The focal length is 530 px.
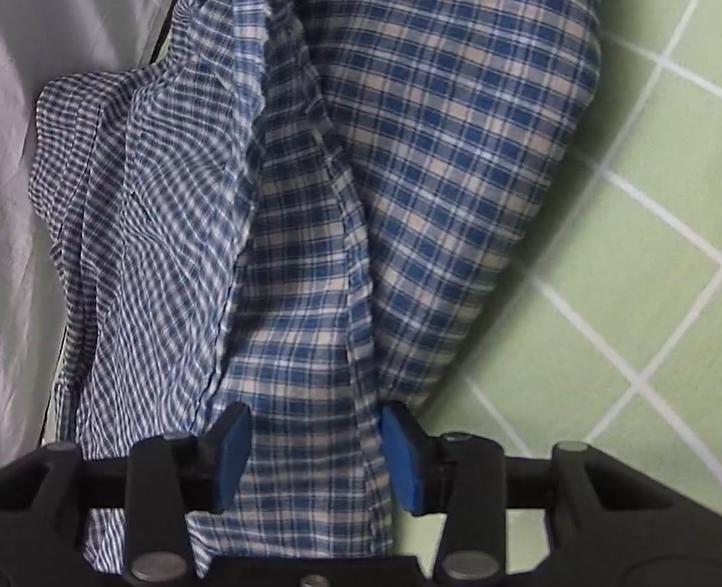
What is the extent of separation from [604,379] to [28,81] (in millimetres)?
536

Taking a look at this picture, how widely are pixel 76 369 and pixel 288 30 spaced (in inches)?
16.92

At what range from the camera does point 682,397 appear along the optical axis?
0.368 ft

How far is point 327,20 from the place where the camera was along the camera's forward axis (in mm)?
158

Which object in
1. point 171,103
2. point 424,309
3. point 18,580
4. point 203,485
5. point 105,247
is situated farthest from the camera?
point 105,247

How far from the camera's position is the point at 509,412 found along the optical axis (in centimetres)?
14.9

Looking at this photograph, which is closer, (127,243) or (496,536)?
(496,536)

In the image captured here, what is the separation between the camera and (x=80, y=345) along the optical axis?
457mm

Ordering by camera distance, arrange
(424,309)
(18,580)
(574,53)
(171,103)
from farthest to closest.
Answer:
1. (171,103)
2. (424,309)
3. (574,53)
4. (18,580)

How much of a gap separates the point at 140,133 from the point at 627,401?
0.35m

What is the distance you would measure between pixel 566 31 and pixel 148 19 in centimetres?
46.0

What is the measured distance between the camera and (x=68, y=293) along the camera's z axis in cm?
43.6

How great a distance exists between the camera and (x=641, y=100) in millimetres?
127

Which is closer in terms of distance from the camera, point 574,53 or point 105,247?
point 574,53

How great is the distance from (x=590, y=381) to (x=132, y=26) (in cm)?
50.7

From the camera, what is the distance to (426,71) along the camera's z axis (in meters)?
0.14

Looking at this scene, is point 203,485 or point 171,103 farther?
point 171,103

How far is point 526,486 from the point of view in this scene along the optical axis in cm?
8.9

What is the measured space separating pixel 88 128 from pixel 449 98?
411 mm

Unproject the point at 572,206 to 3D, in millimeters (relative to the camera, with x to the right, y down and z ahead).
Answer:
(60, -24, 142)

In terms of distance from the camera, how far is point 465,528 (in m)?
0.07

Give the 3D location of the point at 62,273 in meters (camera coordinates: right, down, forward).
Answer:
(-0.282, -0.018, 0.450)

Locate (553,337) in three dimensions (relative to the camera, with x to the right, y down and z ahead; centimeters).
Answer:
(5.4, 1.2, 14.2)
